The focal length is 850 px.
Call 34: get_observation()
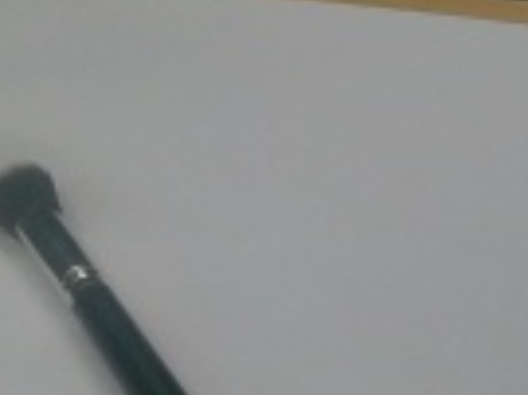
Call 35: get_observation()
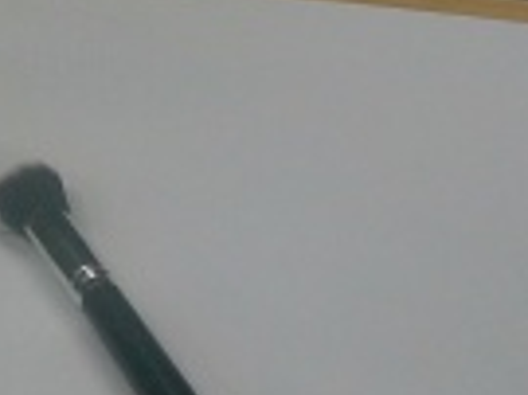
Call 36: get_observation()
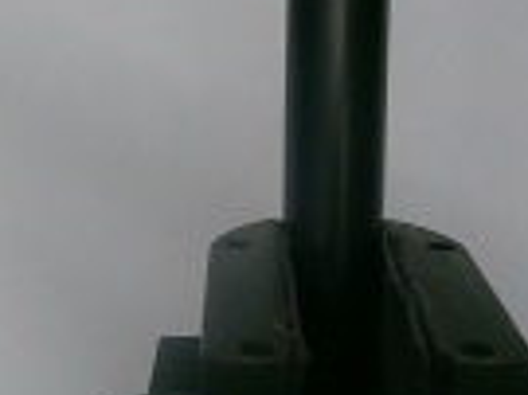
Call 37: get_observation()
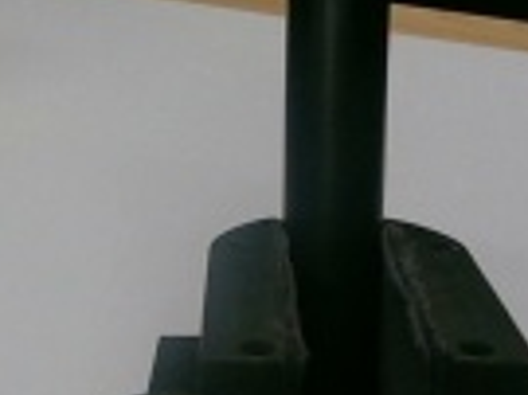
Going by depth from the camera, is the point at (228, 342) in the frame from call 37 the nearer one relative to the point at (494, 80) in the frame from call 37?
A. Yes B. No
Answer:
A. Yes
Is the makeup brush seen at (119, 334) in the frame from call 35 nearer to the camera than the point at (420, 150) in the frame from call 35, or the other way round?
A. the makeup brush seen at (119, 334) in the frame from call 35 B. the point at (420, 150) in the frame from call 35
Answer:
A. the makeup brush seen at (119, 334) in the frame from call 35
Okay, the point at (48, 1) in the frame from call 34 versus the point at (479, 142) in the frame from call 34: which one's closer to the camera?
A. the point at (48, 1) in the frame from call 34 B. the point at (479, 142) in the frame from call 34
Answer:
B. the point at (479, 142) in the frame from call 34
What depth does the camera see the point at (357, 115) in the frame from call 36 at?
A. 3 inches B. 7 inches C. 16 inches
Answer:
A. 3 inches
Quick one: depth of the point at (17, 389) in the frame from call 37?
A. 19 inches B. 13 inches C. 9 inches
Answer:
C. 9 inches
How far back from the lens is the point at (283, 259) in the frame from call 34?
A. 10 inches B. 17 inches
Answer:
A. 10 inches
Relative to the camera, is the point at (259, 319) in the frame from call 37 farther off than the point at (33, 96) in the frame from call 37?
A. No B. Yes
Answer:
A. No
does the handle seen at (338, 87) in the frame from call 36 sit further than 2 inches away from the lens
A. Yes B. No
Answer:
A. Yes
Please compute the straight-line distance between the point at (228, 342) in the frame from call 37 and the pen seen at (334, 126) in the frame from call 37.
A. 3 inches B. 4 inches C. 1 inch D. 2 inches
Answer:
C. 1 inch
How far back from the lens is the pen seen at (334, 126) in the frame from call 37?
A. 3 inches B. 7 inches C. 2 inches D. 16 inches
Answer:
A. 3 inches
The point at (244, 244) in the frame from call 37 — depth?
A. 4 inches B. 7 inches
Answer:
A. 4 inches
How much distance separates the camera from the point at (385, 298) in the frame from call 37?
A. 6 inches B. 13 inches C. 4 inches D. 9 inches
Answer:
C. 4 inches
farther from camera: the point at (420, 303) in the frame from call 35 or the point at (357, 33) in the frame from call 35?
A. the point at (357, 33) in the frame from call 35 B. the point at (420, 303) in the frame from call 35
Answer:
A. the point at (357, 33) in the frame from call 35
